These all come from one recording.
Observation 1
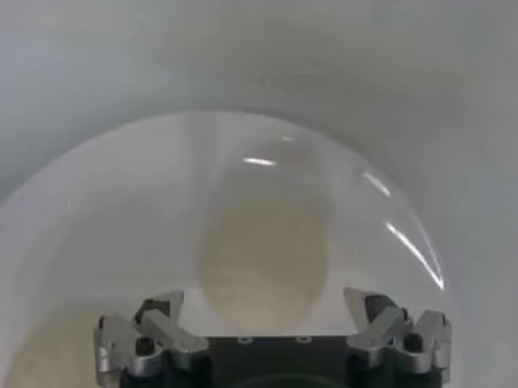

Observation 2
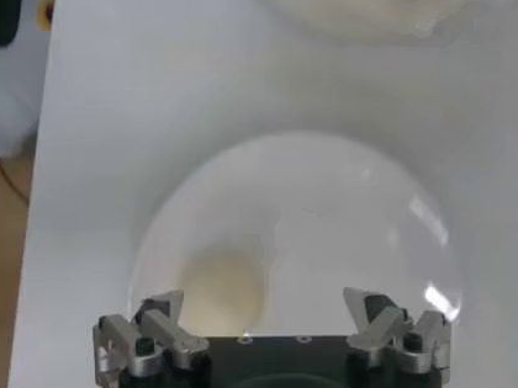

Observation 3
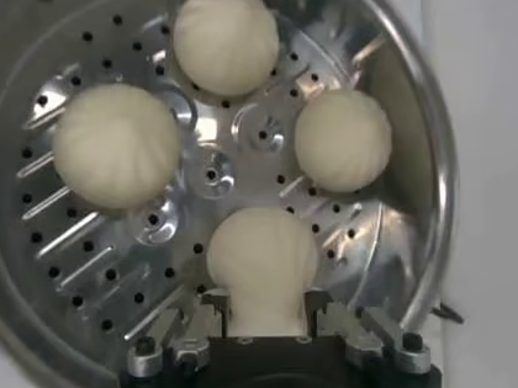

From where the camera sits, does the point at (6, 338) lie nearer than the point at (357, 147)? yes
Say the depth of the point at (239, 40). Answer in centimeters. Maybe 26.9 cm.
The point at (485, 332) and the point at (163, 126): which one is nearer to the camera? It looks like the point at (163, 126) is nearer.
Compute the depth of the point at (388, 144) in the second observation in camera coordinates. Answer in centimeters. It's about 40.9 cm away.
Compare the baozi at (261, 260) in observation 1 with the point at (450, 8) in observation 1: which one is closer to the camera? The baozi at (261, 260) in observation 1 is closer to the camera.
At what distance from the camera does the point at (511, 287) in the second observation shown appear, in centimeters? It's roughly 43.2 cm from the lens.
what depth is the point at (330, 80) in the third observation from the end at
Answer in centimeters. Roughly 27.3 cm from the viewpoint.
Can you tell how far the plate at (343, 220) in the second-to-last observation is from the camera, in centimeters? Close to 39.6 cm.
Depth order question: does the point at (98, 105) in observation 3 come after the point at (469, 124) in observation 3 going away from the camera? no
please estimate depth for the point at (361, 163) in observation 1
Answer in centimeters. It's 27.0 cm away.
